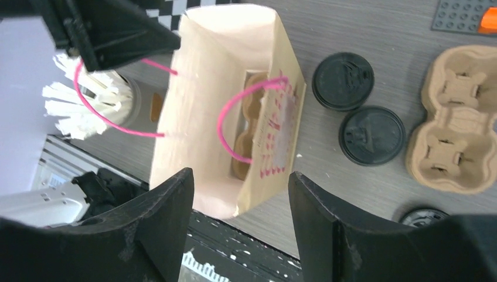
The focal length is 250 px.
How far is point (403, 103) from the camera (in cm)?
45.3
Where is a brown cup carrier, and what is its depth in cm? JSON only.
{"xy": [450, 160], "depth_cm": 40.2}
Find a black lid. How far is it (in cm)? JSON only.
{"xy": [344, 74], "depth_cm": 37.6}
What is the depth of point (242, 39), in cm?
33.2
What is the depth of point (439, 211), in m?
0.410
